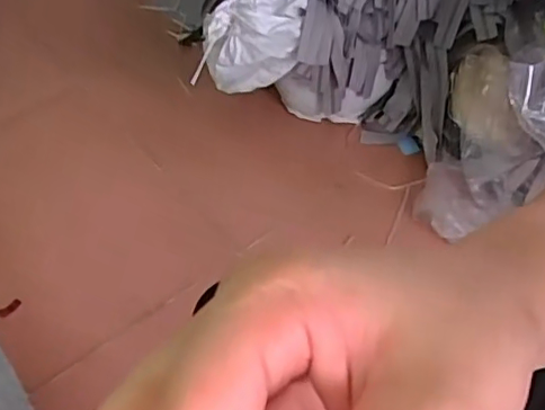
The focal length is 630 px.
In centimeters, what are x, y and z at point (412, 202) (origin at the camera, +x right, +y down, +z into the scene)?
(26.9, -0.5, 119.9)

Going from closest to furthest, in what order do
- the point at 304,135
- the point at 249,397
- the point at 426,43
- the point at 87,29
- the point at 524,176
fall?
1. the point at 249,397
2. the point at 524,176
3. the point at 426,43
4. the point at 304,135
5. the point at 87,29

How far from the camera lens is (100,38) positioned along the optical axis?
4.736 ft

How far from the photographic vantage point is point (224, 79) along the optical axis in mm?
1182

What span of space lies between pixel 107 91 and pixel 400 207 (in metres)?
0.657

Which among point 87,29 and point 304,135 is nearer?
point 304,135

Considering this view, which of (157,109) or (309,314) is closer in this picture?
(309,314)

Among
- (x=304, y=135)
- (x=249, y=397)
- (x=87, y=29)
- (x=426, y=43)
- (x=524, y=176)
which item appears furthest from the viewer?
(x=87, y=29)

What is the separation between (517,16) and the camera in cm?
111.9

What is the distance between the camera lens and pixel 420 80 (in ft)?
4.017

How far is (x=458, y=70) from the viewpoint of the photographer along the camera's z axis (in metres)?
1.214

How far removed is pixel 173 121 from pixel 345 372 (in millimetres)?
1164

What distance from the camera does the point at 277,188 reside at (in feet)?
4.365

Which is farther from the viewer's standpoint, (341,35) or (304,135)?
(304,135)

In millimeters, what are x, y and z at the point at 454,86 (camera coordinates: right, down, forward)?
(349, -228, 1206)

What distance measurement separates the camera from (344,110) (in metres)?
1.261

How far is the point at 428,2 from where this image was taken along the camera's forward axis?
3.727 ft

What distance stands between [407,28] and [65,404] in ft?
2.863

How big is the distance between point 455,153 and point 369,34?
0.283 m

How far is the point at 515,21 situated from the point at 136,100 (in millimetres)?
746

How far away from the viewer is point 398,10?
1147 millimetres

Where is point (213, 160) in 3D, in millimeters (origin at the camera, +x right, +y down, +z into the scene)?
(-122, -91, 1293)

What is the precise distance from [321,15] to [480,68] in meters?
0.306
